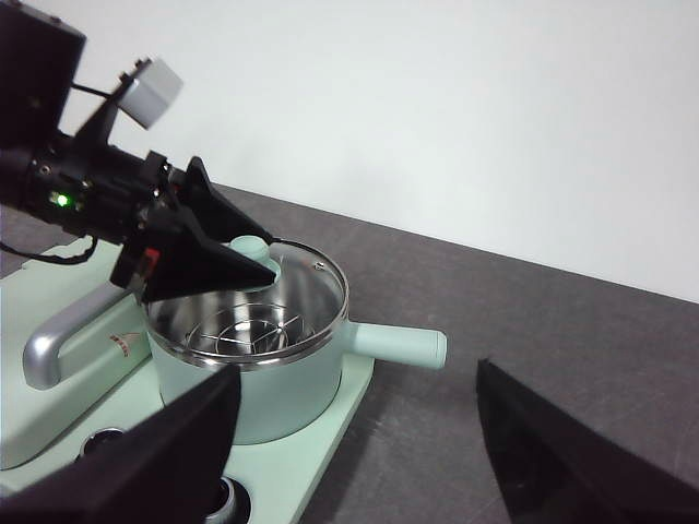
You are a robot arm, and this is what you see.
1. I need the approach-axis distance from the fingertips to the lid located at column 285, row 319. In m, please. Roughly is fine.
0.30 metres
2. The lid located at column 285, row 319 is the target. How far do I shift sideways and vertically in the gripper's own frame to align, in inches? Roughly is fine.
Left 3 inches, down 6 inches
